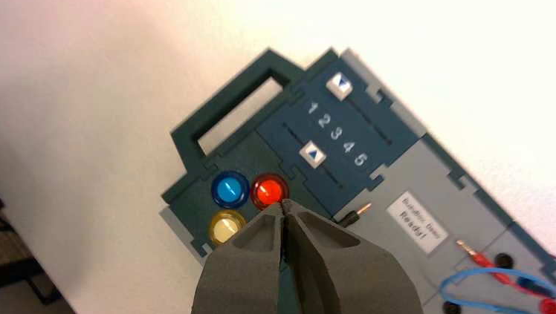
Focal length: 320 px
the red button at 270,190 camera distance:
26.2 cm
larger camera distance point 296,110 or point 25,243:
point 25,243
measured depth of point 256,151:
27.4 cm
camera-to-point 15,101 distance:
37.5 cm
